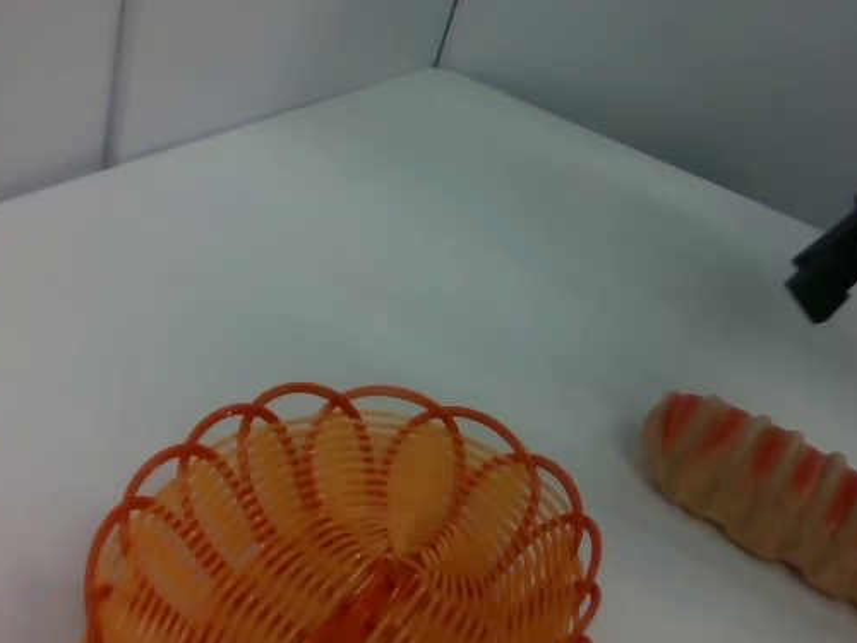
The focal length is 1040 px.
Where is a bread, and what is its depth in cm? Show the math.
Location: (789, 501)
Edges: (770, 560), (826, 455)
Size in pixels = √((826 − 770)² + (560 − 455)²) = 119 px
True size ≈ 4.6 cm
Distance from the camera = focal length × true size ÷ size in pixels = 1040 × 4.6 ÷ 119 = 40.2 cm
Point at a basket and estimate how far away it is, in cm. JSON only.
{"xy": [350, 585], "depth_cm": 34.2}
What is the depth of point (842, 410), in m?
0.541
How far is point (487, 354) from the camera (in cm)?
50.2
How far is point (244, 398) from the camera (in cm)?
42.4
